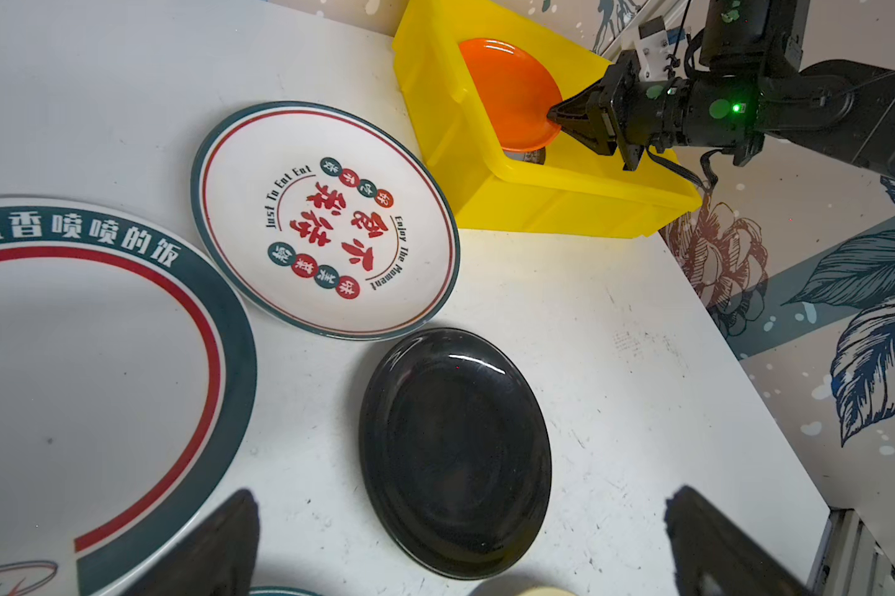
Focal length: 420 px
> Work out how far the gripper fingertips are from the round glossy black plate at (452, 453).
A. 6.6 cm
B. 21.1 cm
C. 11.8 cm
B
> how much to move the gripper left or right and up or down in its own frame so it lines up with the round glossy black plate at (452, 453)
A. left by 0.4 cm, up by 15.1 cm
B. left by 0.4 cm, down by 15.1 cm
B
